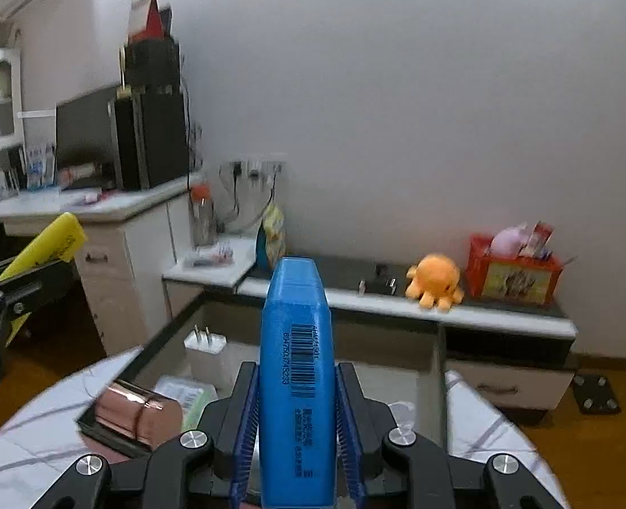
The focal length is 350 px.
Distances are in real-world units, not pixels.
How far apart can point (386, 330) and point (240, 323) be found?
166 millimetres

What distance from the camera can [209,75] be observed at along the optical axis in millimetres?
1244

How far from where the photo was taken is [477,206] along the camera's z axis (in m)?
1.193

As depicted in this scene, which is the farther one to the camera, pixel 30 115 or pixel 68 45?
pixel 30 115

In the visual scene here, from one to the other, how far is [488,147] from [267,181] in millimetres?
847

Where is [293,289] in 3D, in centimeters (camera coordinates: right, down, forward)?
(-0.8, 1.4, 13.7)

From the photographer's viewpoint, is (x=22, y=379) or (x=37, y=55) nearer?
(x=22, y=379)

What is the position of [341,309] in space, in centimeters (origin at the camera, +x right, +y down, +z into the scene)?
(3.1, 5.8, 37.1)

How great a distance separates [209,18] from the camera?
1.149m

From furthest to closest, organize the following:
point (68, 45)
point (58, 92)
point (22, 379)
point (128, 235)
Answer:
1. point (58, 92)
2. point (68, 45)
3. point (22, 379)
4. point (128, 235)

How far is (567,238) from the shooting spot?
3.698 ft

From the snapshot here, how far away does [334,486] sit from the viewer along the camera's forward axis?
8.8 centimetres

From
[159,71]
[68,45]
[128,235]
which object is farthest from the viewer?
[68,45]

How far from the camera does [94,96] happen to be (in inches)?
48.14

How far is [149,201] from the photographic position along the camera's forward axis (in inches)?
42.43

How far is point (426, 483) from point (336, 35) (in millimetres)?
1332

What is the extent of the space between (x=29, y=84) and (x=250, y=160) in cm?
171.1

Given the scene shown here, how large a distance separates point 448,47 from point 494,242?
70.3 centimetres

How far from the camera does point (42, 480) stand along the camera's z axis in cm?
18.3

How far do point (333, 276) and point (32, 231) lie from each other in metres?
1.214

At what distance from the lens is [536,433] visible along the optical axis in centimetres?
95.7

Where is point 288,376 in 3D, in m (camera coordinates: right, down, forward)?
(-0.008, 0.038, 0.106)
